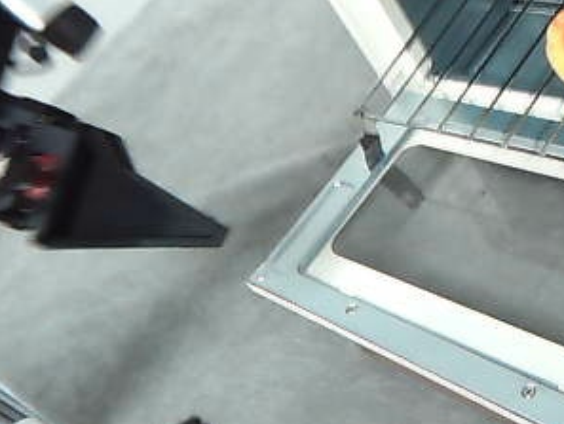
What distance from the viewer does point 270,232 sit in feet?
1.991

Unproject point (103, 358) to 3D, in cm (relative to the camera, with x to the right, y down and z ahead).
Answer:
(-12.1, 10.1, 61.7)

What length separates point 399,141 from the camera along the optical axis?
575mm

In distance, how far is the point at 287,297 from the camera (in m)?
0.499

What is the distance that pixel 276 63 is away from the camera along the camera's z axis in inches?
29.39

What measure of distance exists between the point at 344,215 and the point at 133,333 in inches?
7.02

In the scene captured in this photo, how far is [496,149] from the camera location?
50.7cm

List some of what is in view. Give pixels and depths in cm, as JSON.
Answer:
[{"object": "door", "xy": [445, 352], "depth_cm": 41.8}]

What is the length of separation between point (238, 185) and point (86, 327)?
15.0 cm

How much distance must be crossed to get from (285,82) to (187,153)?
100 mm

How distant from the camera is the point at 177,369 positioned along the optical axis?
56.8 centimetres

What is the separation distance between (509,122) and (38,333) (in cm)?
38.9

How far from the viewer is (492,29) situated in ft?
1.841

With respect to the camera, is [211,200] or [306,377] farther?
[211,200]

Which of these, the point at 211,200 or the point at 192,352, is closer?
the point at 192,352

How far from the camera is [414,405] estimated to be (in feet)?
1.467

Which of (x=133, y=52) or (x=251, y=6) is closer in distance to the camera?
(x=251, y=6)

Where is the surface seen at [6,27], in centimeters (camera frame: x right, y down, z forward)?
(-12.7, -8.7, 43.5)
